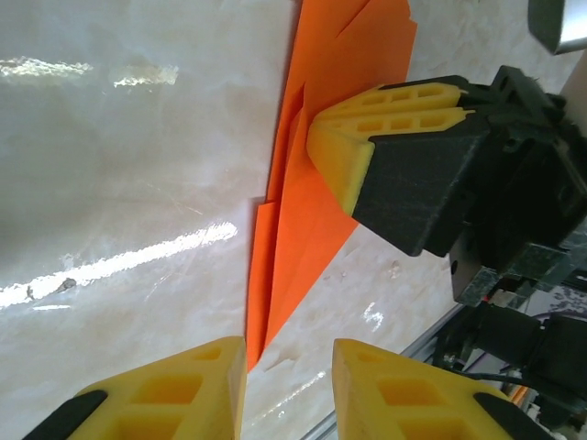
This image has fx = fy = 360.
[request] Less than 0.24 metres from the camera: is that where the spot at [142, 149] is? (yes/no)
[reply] Yes.
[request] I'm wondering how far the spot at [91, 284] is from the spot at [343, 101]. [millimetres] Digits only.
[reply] 122
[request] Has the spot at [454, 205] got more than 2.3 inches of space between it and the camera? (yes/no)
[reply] Yes.
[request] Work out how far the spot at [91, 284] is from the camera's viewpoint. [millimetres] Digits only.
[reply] 122
